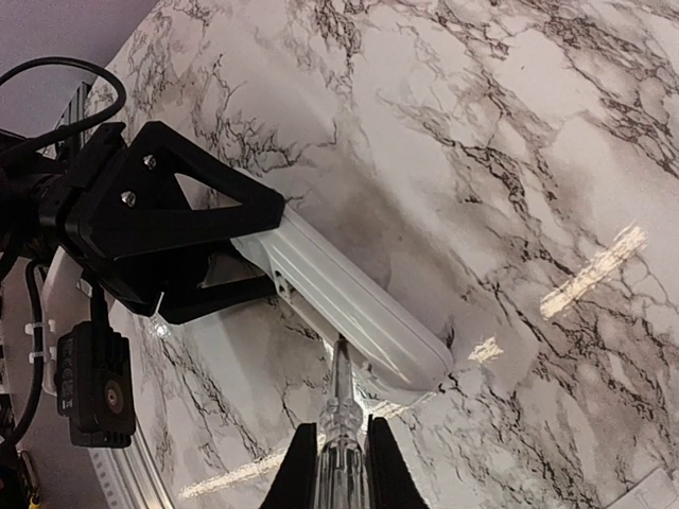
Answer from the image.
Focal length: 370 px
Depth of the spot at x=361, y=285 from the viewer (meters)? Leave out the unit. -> 0.130
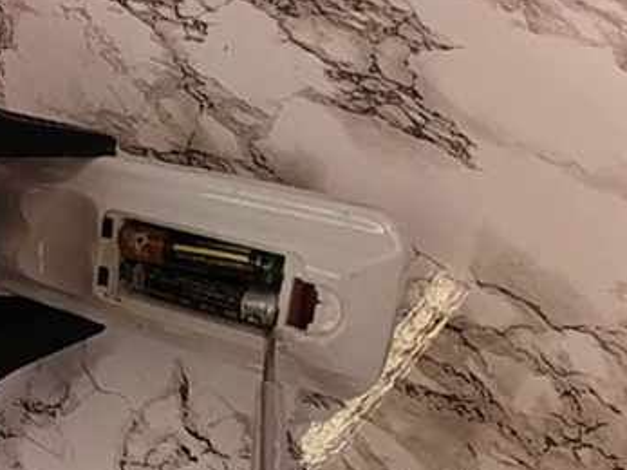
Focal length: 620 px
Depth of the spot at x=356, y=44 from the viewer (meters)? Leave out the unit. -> 0.254
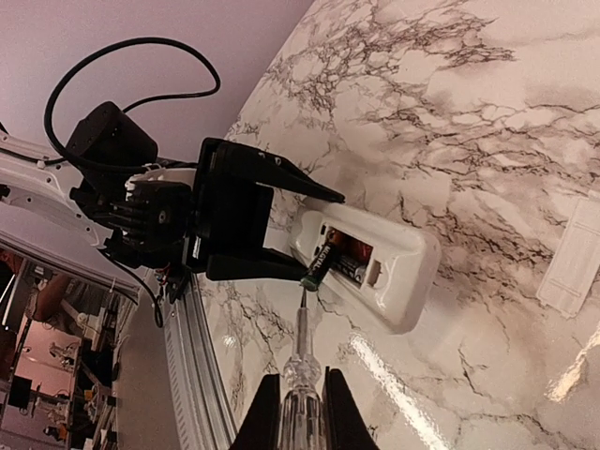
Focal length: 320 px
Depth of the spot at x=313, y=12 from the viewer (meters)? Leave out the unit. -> 0.559
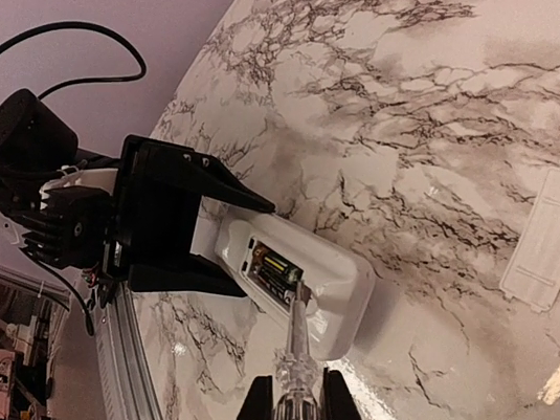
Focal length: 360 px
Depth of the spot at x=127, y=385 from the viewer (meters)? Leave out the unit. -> 0.344
